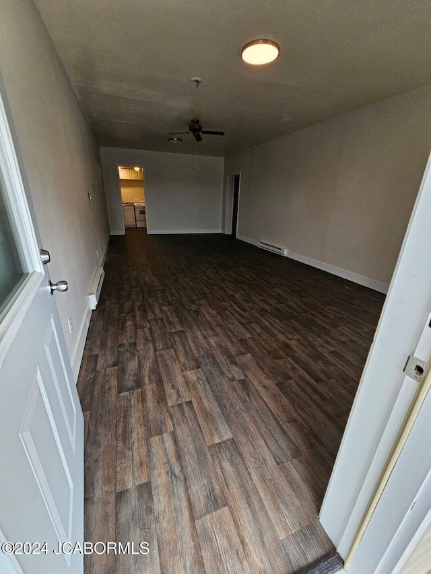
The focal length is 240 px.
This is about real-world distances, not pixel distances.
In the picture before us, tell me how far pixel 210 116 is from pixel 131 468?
4.83 meters

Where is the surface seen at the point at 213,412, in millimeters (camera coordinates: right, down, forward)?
(-11, 808, 1555)

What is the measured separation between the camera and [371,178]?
3553mm

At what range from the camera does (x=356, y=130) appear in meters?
3.67

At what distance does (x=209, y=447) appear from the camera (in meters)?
1.34

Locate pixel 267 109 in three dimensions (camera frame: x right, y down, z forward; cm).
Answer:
(79, -272, 371)

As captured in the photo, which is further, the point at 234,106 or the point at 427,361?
the point at 234,106

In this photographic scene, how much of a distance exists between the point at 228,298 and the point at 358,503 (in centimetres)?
258

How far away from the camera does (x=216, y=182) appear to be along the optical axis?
26.6 ft

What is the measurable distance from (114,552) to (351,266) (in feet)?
14.1

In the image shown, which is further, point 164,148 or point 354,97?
point 164,148

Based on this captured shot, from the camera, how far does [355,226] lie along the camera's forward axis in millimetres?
3865

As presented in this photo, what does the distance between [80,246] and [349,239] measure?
393 cm

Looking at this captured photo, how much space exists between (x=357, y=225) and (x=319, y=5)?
2781 millimetres

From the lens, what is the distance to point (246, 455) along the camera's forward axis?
51.5 inches

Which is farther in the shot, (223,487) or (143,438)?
(143,438)

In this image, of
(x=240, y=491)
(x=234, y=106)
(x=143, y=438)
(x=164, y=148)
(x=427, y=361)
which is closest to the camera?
(x=427, y=361)

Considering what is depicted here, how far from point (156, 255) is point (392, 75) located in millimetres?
4601

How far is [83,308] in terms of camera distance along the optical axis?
7.88 feet

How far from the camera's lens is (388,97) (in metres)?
3.18

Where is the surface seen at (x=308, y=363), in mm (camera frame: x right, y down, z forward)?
(791, 646, 2057)

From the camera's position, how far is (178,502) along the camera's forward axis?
43.3 inches

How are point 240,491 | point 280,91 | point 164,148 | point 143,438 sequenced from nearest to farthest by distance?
point 240,491
point 143,438
point 280,91
point 164,148
